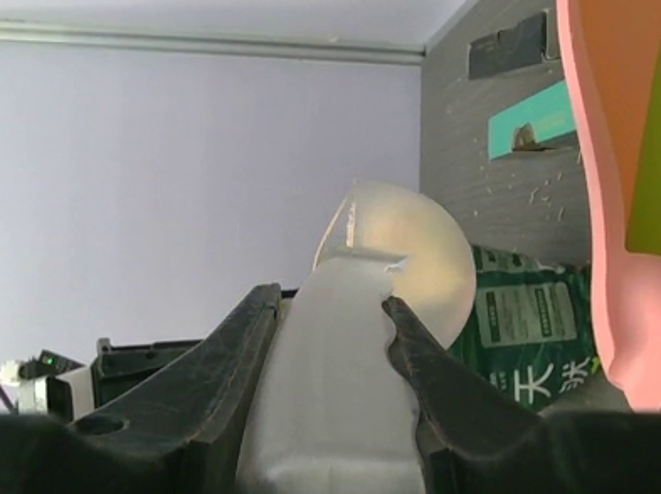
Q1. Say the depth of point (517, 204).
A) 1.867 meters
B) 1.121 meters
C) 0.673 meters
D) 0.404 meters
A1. C) 0.673 meters

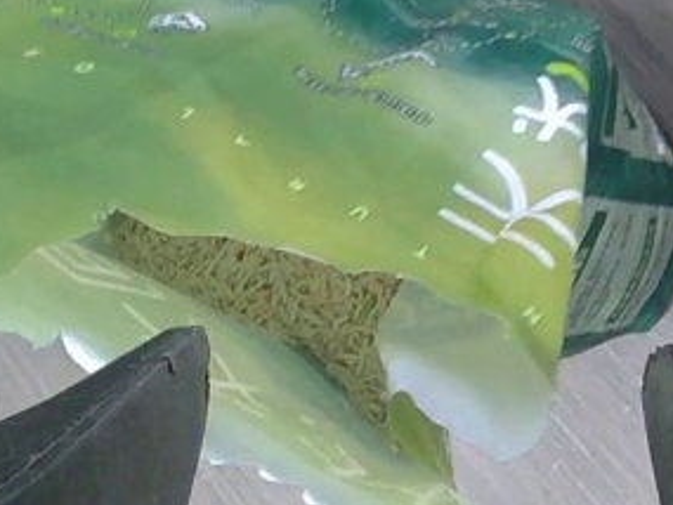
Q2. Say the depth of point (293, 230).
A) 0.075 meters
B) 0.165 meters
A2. B) 0.165 meters

